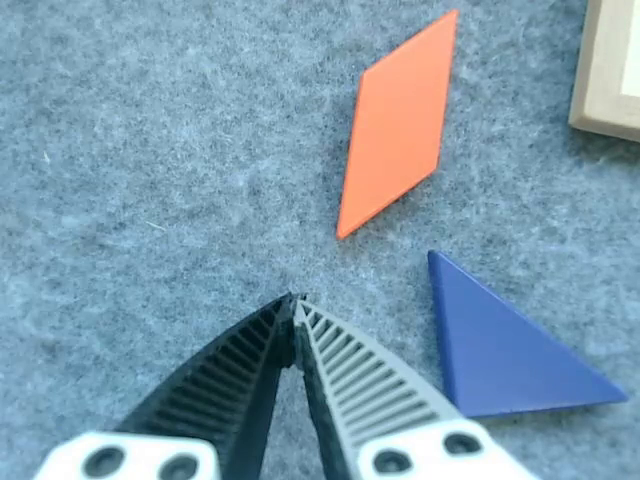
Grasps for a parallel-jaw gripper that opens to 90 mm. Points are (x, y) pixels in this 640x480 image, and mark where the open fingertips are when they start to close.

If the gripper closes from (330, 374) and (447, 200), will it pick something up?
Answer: No

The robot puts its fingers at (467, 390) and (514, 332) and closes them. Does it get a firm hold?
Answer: No

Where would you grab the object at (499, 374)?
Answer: [[433, 437], [548, 287]]

